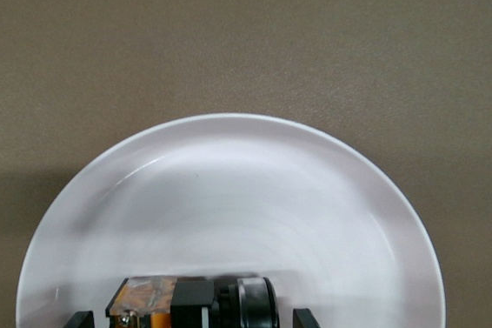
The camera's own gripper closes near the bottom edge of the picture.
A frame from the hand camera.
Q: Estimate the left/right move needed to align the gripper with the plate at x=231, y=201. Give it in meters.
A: Compared with the fingertips, the plate at x=231, y=201 sits off to the side by 0.018 m right.
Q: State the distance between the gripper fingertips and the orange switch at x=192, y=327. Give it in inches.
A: From the fingertips, the distance to the orange switch at x=192, y=327 comes to 1.5 in.
